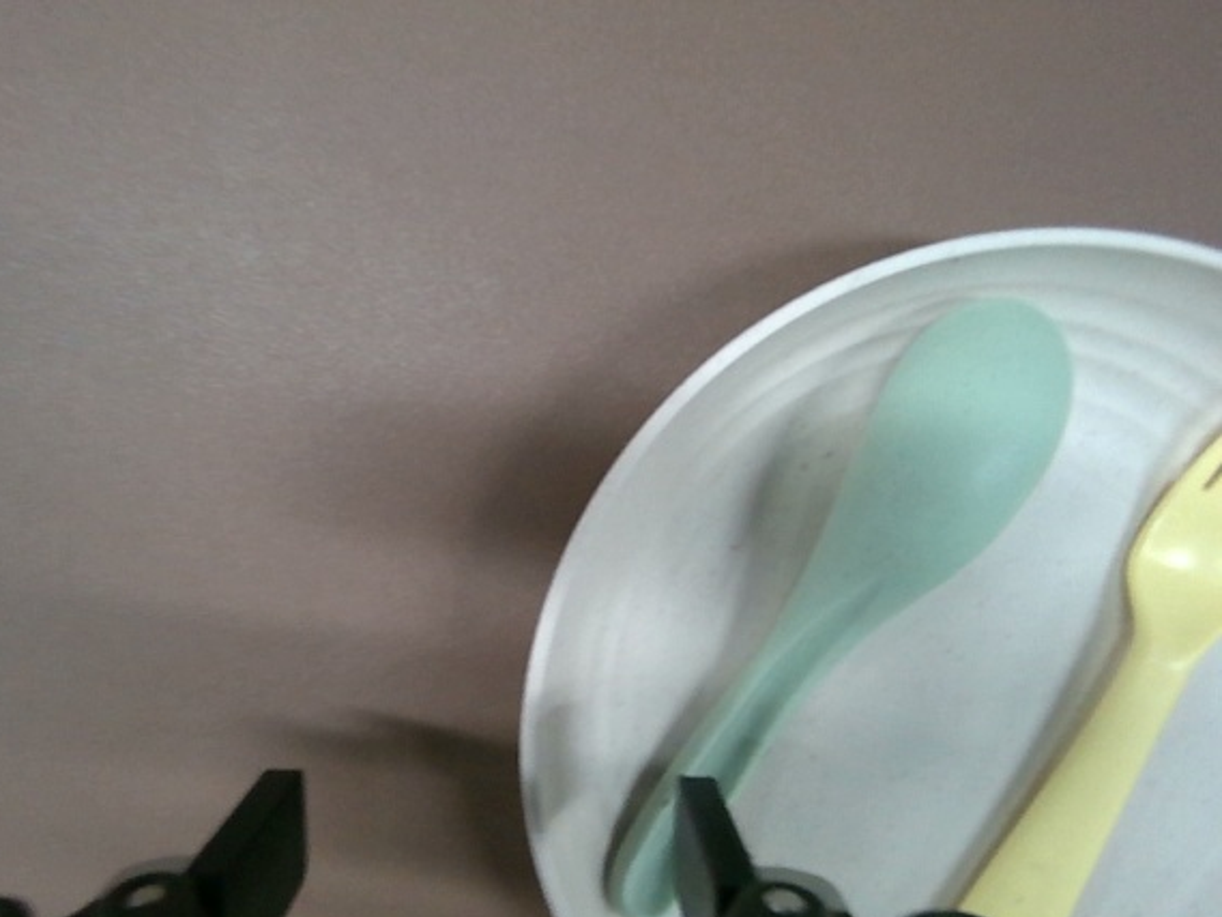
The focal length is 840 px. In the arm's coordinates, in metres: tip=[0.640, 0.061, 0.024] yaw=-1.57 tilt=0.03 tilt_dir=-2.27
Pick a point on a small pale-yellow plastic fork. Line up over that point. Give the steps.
Small pale-yellow plastic fork: pixel (1034, 879)
Spot straight below the gripper: (494, 780)
Offset right in the image: about 0.123 m
Offset up in the image: about -0.025 m
Image right, in the arm's axes = (cos(yaw), sin(yaw)) = (cos(-1.57), sin(-1.57)) = (0.001, -1.000)
Image up, in the arm's axes = (-sin(yaw), cos(yaw)) = (1.000, 0.001)
Move = offset right * image right + offset up * image up = 0.123 * (0.001, -1.000) + (-0.025) * (1.000, 0.001) = (-0.025, -0.123) m
Goal = tip + move = (0.640, 0.061) + (-0.025, -0.123) = (0.615, -0.062) m
Distance to move = sqrt((-0.025)^2 + (-0.123)^2) = 0.126 m
Lined up before moving (within 0.02 m)? 0.126 >= 0.02, so no
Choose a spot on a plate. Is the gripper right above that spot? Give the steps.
Plate: pixel (881, 793)
Spot straight below the gripper: (494, 780)
Offset right in the image: about 0.090 m
Offset up in the image: about -0.006 m
Image right, in the arm's axes = (cos(yaw), sin(yaw)) = (cos(-1.57), sin(-1.57)) = (0.001, -1.000)
Image up, in the arm's axes = (-sin(yaw), cos(yaw)) = (1.000, 0.001)
Move = offset right * image right + offset up * image up = 0.090 * (0.001, -1.000) + (-0.006) * (1.000, 0.001) = (-0.006, -0.090) m
Goal = tip + move = (0.640, 0.061) + (-0.006, -0.090) = (0.634, -0.029) m
Distance to move = sqrt((-0.006)^2 + (-0.090)^2) = 0.090 m
Lined up (within 0.02 m)? 0.090 >= 0.02, so no
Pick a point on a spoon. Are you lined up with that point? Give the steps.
Spoon: pixel (971, 409)
Spot straight below the gripper: (494, 780)
Offset right in the image: about 0.101 m
Offset up in the image: about 0.083 m
Image right, in the arm's axes = (cos(yaw), sin(yaw)) = (cos(-1.57), sin(-1.57)) = (0.001, -1.000)
Image up, in the arm's axes = (-sin(yaw), cos(yaw)) = (1.000, 0.001)
Move = offset right * image right + offset up * image up = 0.101 * (0.001, -1.000) + 0.083 * (1.000, 0.001) = (0.083, -0.101) m
Goal = tip + move = (0.640, 0.061) + (0.083, -0.101) = (0.723, -0.040) m
Distance to move = sqrt(0.083^2 + (-0.101)^2) = 0.131 m
Lined up (within 0.02 m)? 0.131 >= 0.02, so no
